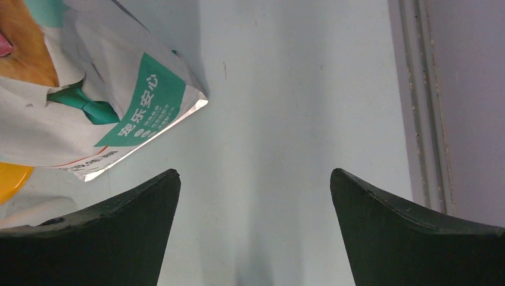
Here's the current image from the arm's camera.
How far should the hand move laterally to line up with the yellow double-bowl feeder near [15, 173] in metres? 0.349 to the left
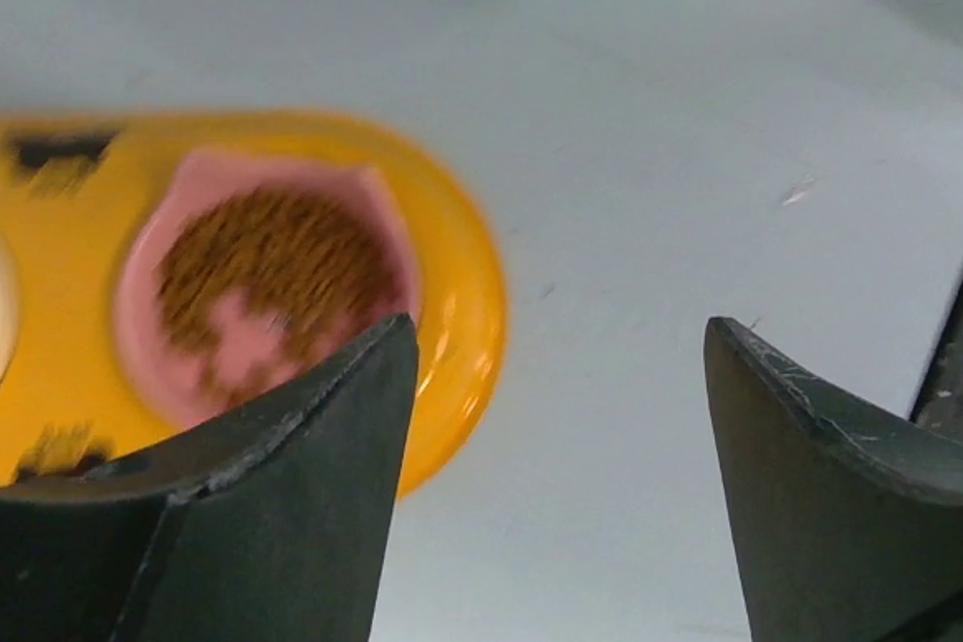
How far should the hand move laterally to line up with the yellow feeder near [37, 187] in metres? 0.231 to the left
